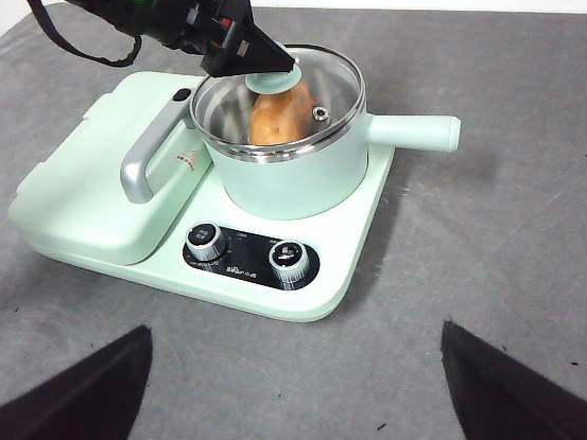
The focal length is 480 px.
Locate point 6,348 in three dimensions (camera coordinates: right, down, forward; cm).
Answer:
(-28.8, 12.9, 48.3)

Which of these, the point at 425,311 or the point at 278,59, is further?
the point at 425,311

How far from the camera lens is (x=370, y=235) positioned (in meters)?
0.495

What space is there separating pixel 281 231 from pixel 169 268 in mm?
109

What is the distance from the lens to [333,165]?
41.7 cm

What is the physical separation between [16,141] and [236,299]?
19.48 inches

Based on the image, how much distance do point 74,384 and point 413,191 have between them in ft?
1.542

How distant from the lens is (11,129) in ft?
2.390

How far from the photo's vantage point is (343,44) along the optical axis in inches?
28.54

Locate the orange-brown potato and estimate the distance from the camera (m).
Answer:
[279, 117], 0.427 m

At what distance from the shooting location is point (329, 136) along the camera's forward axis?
1.298 feet

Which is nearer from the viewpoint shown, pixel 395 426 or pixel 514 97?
pixel 395 426

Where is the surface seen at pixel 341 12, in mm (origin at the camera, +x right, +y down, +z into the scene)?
(78, -338, 783)

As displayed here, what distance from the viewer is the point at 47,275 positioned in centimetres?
53.5

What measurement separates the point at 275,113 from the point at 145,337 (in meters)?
0.332

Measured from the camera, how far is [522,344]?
40.0 centimetres

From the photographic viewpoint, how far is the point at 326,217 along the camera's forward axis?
449mm

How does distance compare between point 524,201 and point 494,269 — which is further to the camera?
point 524,201
